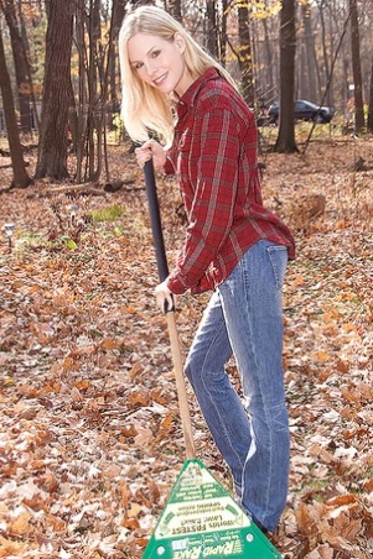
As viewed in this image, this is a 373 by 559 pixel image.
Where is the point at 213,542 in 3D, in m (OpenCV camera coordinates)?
(0.10, 0.96, 2.75)

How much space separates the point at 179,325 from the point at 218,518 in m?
4.07

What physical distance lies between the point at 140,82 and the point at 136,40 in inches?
9.6

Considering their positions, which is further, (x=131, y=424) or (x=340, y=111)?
(x=340, y=111)

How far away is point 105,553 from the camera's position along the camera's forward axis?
3389 millimetres

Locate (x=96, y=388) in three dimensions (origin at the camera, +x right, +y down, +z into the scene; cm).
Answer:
(-66, 80, 551)

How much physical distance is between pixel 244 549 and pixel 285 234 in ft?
3.89

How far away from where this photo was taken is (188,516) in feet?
9.13

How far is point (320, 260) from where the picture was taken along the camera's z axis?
881cm

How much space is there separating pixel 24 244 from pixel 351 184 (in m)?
6.53

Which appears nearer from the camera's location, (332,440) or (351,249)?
(332,440)

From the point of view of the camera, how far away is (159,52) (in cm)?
276

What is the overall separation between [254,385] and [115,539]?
47.5 inches

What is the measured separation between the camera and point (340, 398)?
200 inches

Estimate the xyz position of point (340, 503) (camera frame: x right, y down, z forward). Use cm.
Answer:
(76, 112, 368)

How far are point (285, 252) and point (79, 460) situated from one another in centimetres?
218

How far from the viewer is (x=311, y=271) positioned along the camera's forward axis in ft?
27.6

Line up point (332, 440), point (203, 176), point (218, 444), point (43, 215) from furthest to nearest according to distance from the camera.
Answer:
point (43, 215) > point (332, 440) > point (218, 444) > point (203, 176)

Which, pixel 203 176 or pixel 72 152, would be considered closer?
pixel 203 176

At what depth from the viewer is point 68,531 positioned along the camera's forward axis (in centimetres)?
363

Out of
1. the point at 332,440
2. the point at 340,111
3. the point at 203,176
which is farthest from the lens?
the point at 340,111

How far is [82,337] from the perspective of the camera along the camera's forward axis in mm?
6532

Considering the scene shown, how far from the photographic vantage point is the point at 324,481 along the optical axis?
4015 millimetres
